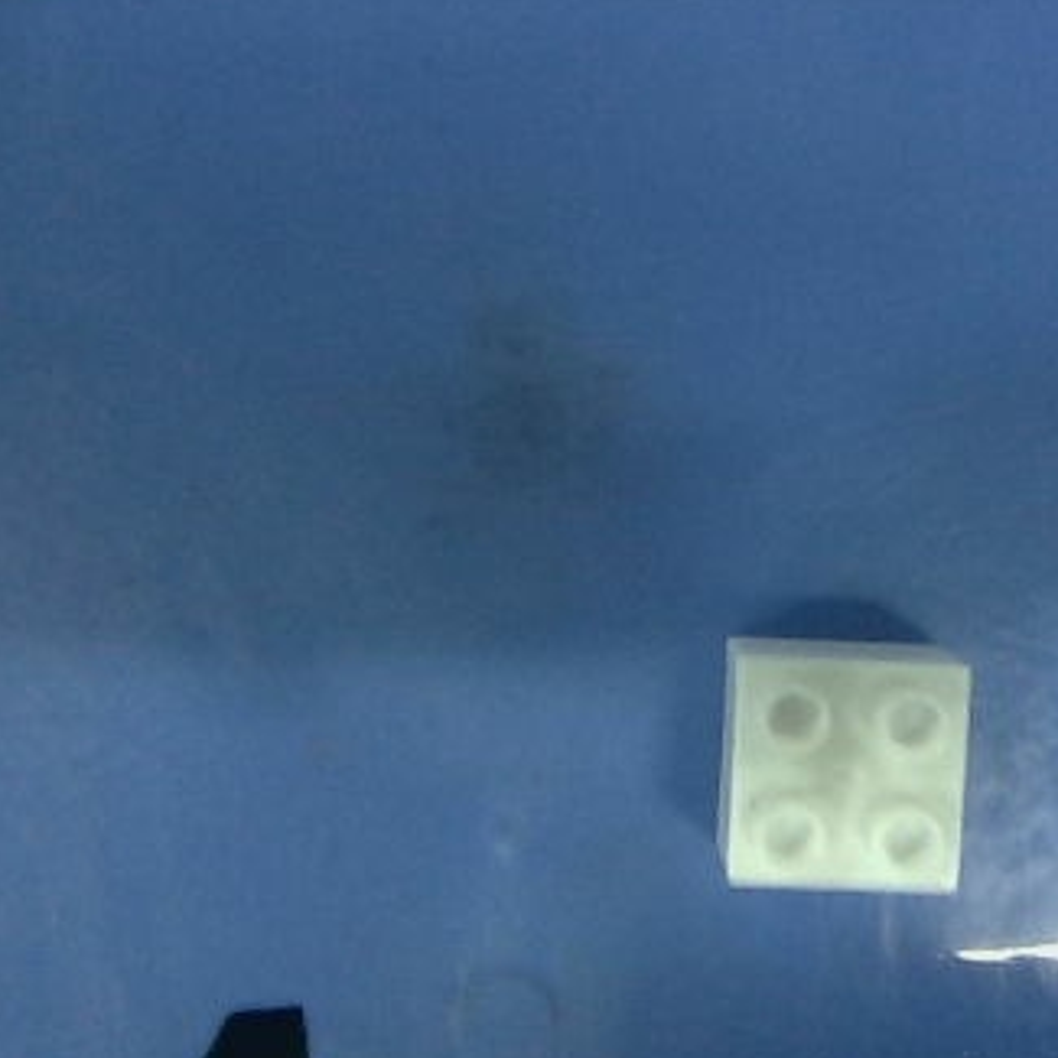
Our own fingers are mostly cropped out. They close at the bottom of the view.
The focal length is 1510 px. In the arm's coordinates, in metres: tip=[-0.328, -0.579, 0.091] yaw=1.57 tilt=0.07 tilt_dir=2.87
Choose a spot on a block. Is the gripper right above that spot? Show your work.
Block: at (841, 730)
Going straight down, the gripper lands at: (730, 831)
Error right in the image ≈ 0.017 m
Error up in the image ≈ 0.016 m
Image right, in the arm's axes = (cos(yaw), sin(yaw)) = (cos(1.57), sin(1.57)) = (0.001, 1.000)
Image up, in the arm's axes = (-sin(yaw), cos(yaw)) = (-1.000, 0.001)
Move = error right × image right + error up × image up = 0.017 × (0.001, 1.000) + 0.016 × (-1.000, 0.001) = (-0.016, 0.017) m
Target = tip + move = (-0.328, -0.579) + (-0.016, 0.017) = (-0.344, -0.562) m
Distance to move = √((-0.016)² + 0.017²) = 0.023 m
Lined up (within 0.02 m)? 0.023 ≥ 0.02, so no
